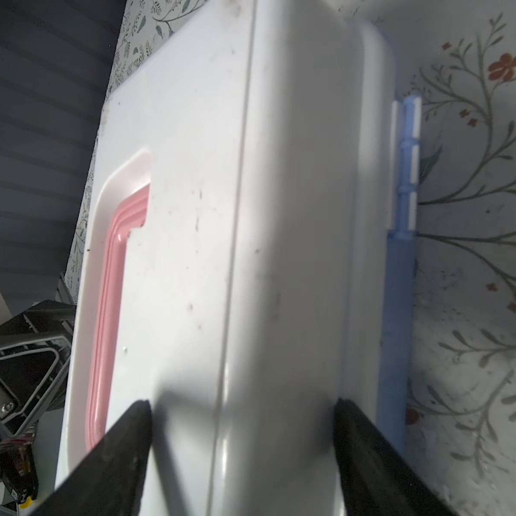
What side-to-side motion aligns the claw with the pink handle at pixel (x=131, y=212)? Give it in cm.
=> 4.9 to the left
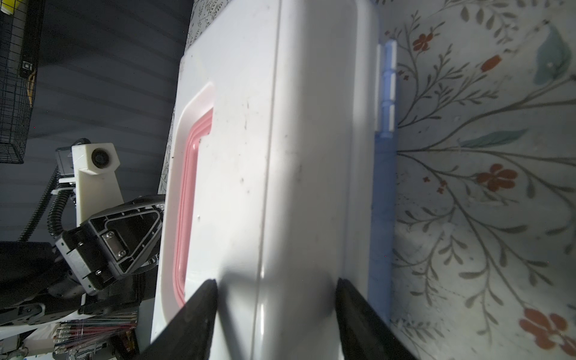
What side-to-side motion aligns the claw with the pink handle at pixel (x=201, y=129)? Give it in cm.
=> 5.2 to the left
